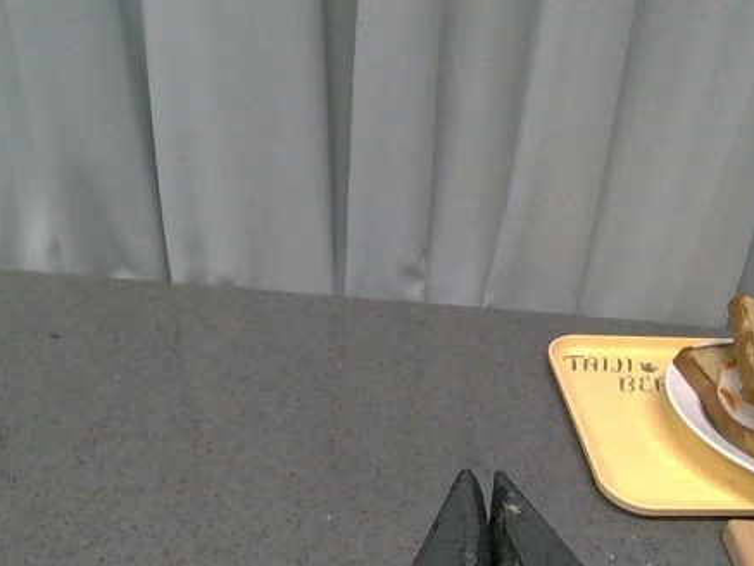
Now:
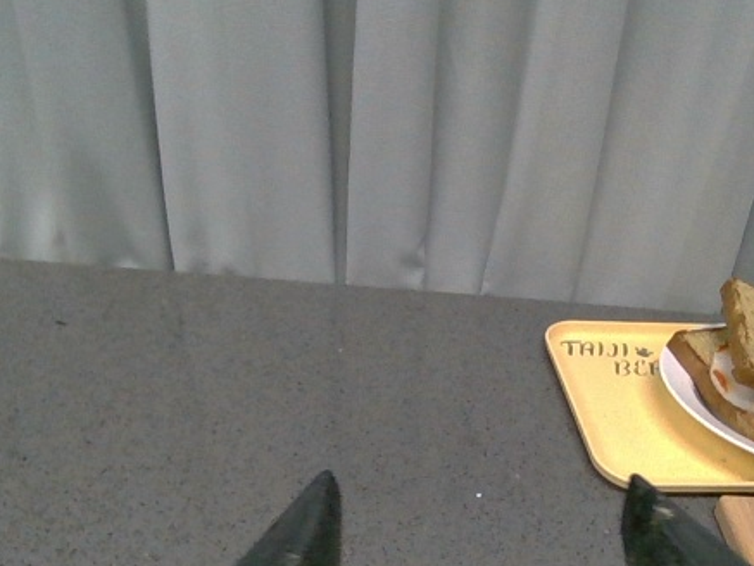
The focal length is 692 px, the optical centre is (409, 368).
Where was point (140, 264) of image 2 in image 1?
[136, 275]
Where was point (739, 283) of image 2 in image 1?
[747, 299]
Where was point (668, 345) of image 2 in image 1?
[674, 362]
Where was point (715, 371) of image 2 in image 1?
[722, 390]
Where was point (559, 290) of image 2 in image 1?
[562, 303]
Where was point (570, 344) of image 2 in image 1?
[573, 359]
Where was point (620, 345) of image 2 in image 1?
[624, 361]
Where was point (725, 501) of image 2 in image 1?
[734, 525]
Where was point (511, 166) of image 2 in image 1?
[514, 177]
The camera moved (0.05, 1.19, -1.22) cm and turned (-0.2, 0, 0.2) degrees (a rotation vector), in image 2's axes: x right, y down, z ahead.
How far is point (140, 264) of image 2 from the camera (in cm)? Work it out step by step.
Same point in image 1: (136, 275)
Lens distortion: small
Without the rotation = (136, 275) rotated by (0.2, 0, -0.2) degrees = (136, 273)
Disparity in y = 273 - 264 = 9 px, too small to triangulate
Depth by eye: about 75.6 cm
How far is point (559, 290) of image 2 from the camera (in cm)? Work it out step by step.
Same point in image 1: (562, 303)
Lens distortion: small
Without the rotation = (562, 303) rotated by (0.2, 0, -0.2) degrees = (562, 300)
Disparity in y = 300 - 290 = 10 px
Pixels from centre = 300 - 368 = -68 px
Depth = (focal length * move down - pixels from centre * move ahead) / disparity = (692 * 1.19 - (-68) * (-1.22)) / 10 = (823.48 - 82.96) / 10 = 740.52 / 10 = 74.1 cm
